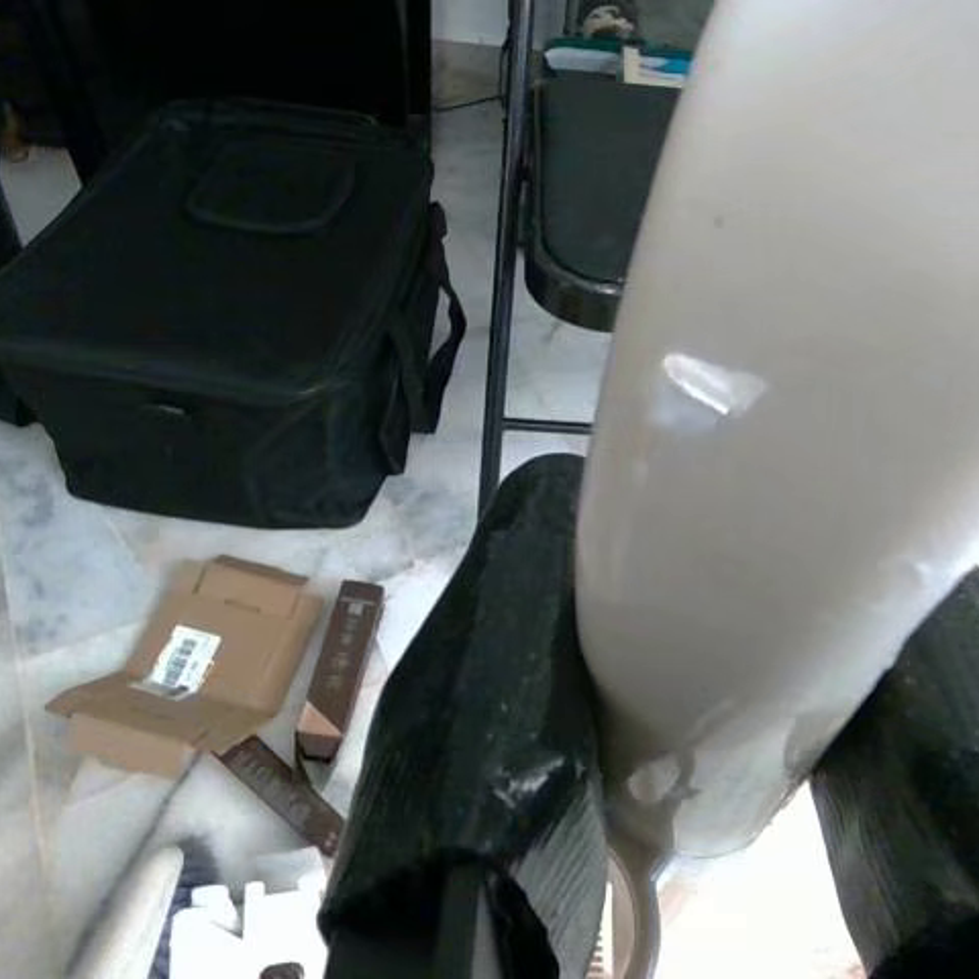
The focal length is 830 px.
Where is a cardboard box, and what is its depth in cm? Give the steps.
Location: (213, 663)
Edges: (109, 762), (291, 575)
Size in pixels = √((291 − 109)² + (762 − 575)²) = 261 px
Actual size ≈ 24.5 cm
Depth = focal length × actual size ÷ size in pixels = 830 × 24.5 ÷ 261 = 77.9 cm
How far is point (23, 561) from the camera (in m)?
0.867
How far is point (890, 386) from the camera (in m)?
0.062
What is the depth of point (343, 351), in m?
0.766
